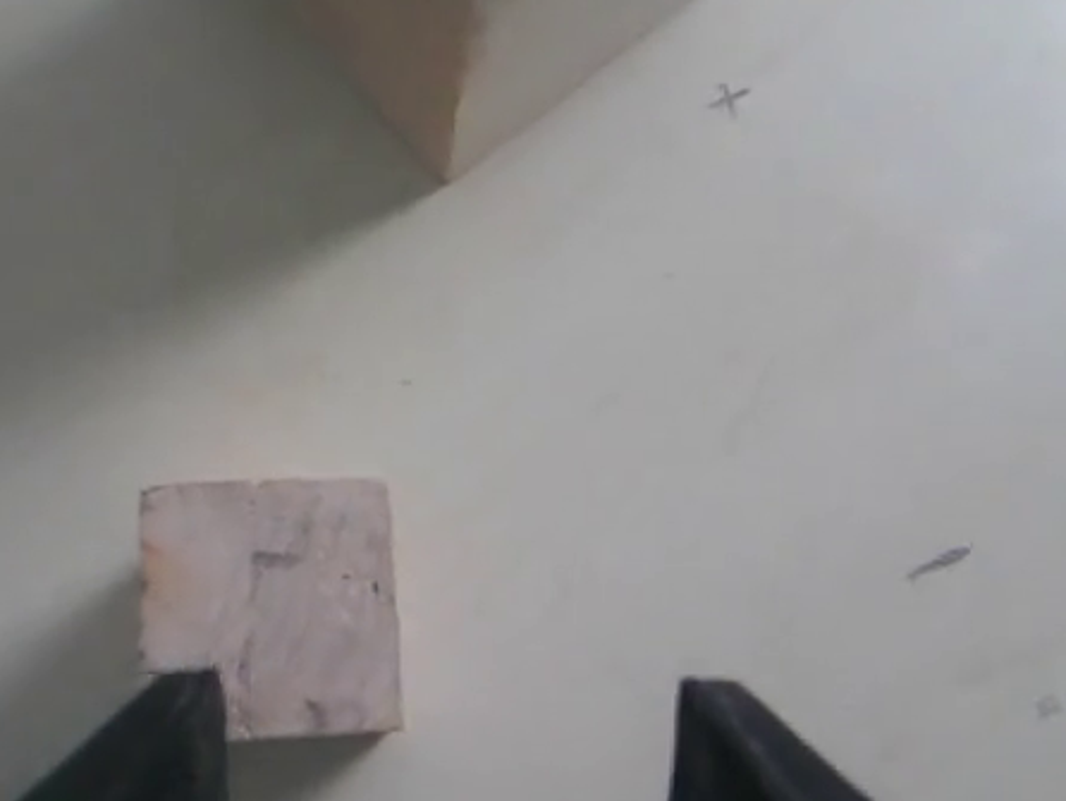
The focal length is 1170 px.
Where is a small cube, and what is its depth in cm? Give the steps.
Position in the image: (266, 575)
Opposite edges: (265, 481), (273, 737)
Span in pixels = √((273 - 265)² + (737 - 481)²) = 256 px
True span ≈ 3.9 cm
Distance = focal length · true span / span in pixels = 1170 · 3.9 / 256 = 17.8 cm
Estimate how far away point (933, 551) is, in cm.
23.1
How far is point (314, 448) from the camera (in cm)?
22.6
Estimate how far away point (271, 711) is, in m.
0.174
